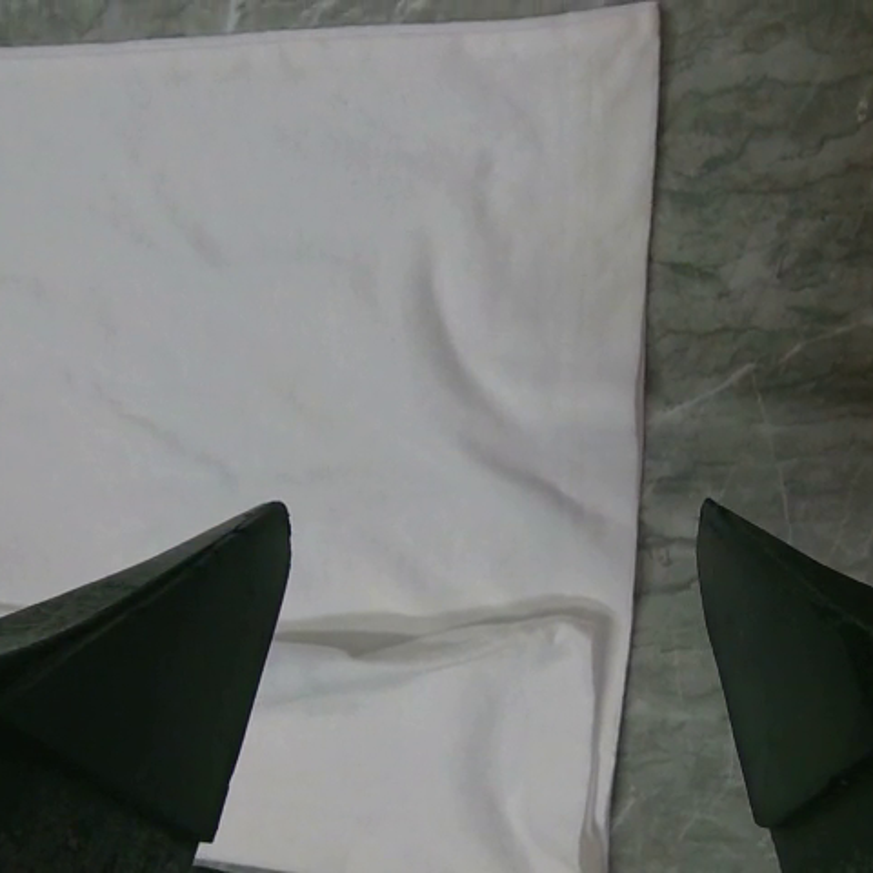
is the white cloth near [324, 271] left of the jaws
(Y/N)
Y.

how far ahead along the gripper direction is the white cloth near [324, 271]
Approximately 11.1 cm.

